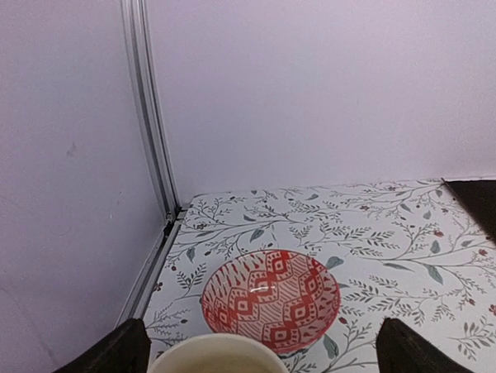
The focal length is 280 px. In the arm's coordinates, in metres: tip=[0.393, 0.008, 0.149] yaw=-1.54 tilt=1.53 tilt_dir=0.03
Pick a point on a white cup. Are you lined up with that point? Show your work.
White cup: at (215, 364)
Spot straight below the gripper: below the picture
Error right in the picture ≈ -0.039 m
Error up in the picture ≈ 0.035 m
Picture right, in the arm's axes = (cos(yaw), sin(yaw)) = (cos(-1.54), sin(-1.54)) = (0.031, -1.000)
Picture up, in the arm's axes = (-sin(yaw), cos(yaw)) = (1.000, 0.031)
Move = error right × picture right + error up × picture up = -0.039 × (0.031, -1.000) + 0.035 × (1.000, 0.031) = (0.034, 0.040) m
Target = tip + move = (0.393, 0.008) + (0.034, 0.040) = (0.427, 0.048) m
Distance to move = √(0.034² + 0.040²) = 0.052 m
Lined up (within 0.02 m)? 0.052 ≥ 0.02, so no
